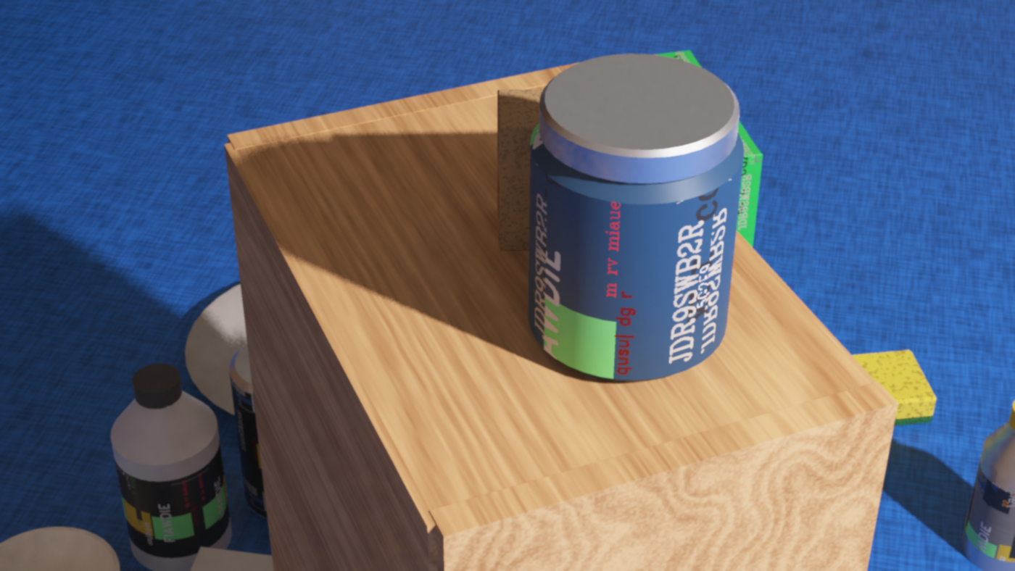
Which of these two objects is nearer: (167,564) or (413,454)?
(413,454)

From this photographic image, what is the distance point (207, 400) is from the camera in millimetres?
1272

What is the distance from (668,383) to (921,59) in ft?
3.684

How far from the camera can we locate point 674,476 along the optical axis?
2.070 ft

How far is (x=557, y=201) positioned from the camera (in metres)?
0.628

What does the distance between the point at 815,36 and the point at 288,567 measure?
39.69 inches

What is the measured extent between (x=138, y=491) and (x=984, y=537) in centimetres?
55.9

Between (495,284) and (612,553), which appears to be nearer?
(612,553)

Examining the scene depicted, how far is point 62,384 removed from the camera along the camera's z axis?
4.222 ft

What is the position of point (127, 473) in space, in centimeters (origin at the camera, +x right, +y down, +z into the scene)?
(-24.5, 12.1, 108.3)

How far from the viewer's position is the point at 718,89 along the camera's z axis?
63.8cm

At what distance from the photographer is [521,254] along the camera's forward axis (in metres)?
0.739

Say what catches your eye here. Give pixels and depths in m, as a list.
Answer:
- jar (633, 216): 0.615 m

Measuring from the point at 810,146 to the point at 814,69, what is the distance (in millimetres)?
146

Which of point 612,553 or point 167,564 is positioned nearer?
point 612,553

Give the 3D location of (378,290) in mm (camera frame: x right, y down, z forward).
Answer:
(-55, 2, 718)

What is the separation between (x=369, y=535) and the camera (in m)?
0.704

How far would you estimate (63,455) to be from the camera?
1222mm
